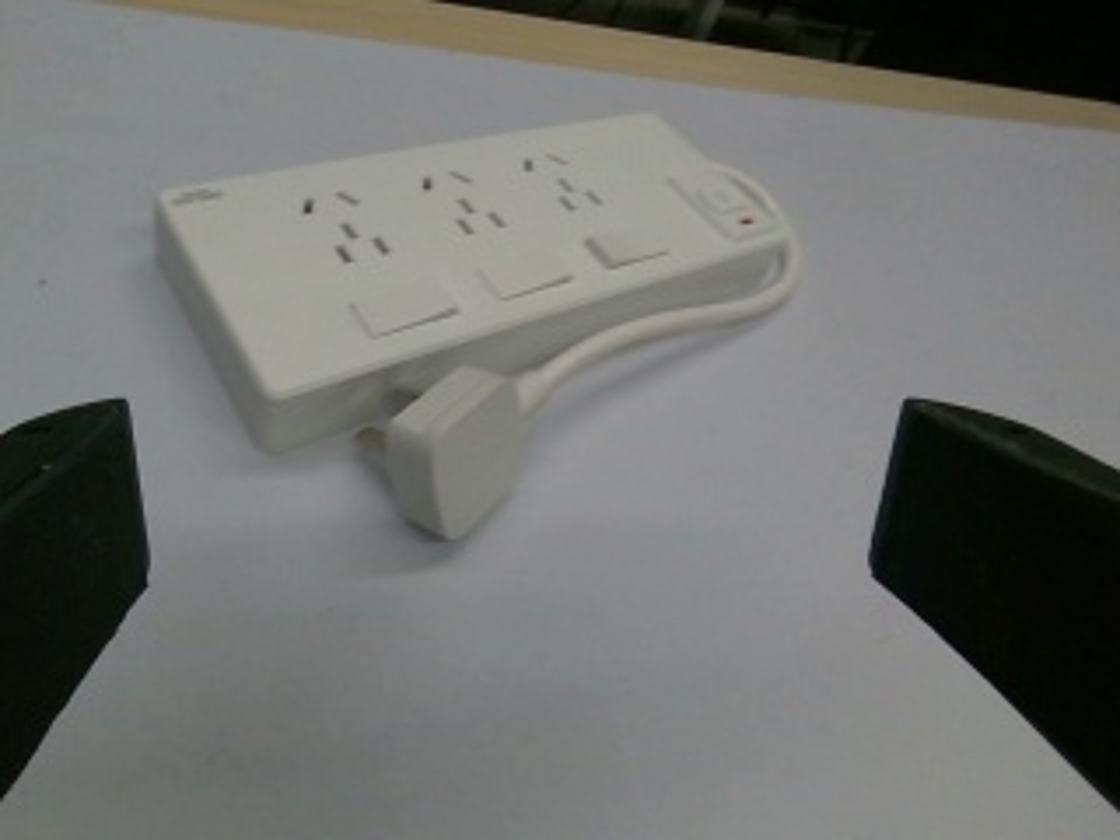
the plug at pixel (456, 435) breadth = 4.0 centimeters.
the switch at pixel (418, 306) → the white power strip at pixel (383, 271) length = 1.8 centimeters.
